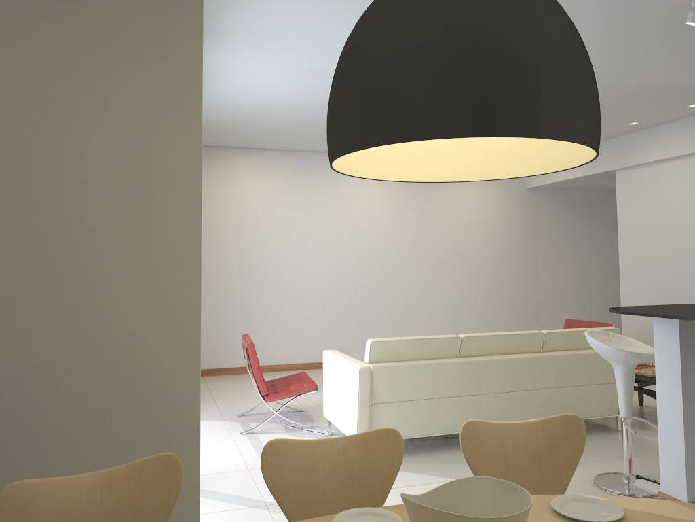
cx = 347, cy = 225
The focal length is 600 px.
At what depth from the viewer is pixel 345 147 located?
3.98ft

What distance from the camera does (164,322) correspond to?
2.59 metres

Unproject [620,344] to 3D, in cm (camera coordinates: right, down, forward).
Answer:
(192, 84, 422)

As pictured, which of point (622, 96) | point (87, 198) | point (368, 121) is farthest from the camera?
point (622, 96)

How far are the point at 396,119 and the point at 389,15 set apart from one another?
0.73 feet

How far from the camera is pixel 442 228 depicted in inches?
375

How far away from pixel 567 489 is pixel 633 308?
1313 millimetres

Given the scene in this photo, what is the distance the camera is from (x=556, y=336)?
5.08 meters

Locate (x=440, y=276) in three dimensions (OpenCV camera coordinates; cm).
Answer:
(147, 80, 946)

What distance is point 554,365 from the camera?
5002mm

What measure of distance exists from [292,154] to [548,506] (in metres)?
7.36

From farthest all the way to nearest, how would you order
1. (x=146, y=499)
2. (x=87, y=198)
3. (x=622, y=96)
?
(x=622, y=96) > (x=87, y=198) > (x=146, y=499)

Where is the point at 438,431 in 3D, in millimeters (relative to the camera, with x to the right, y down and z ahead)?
(715, 1626, 4740)

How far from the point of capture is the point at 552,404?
505cm

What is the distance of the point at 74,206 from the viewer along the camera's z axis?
251cm

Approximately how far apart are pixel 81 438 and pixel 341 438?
44.1 inches

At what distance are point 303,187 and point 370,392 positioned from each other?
4807 millimetres

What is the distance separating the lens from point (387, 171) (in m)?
1.60

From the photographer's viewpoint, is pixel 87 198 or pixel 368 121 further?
pixel 87 198

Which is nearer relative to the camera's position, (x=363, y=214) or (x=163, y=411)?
(x=163, y=411)

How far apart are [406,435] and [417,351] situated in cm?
65

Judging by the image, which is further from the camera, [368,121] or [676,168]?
[676,168]

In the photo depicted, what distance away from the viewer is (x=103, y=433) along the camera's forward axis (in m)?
2.49
